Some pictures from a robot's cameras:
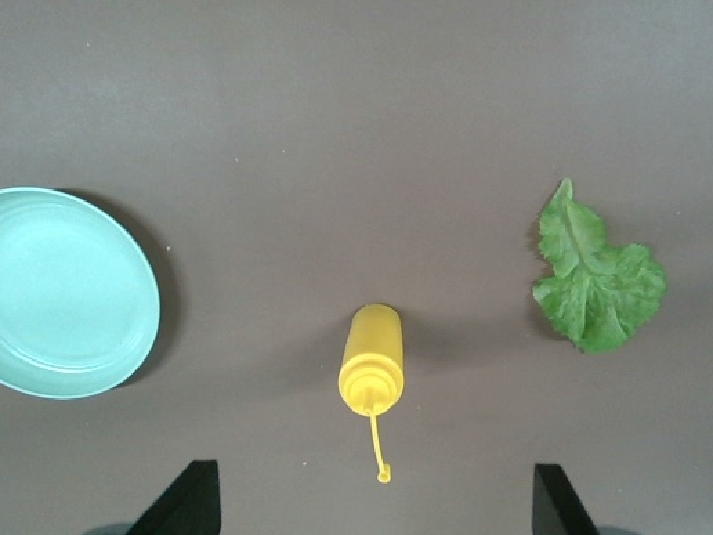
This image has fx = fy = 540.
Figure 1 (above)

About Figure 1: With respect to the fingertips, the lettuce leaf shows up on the right side of the frame.
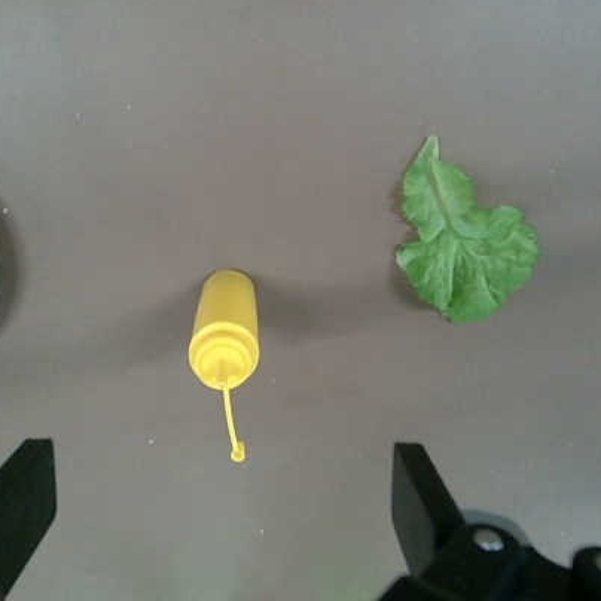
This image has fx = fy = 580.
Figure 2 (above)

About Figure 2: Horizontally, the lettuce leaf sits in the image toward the right.
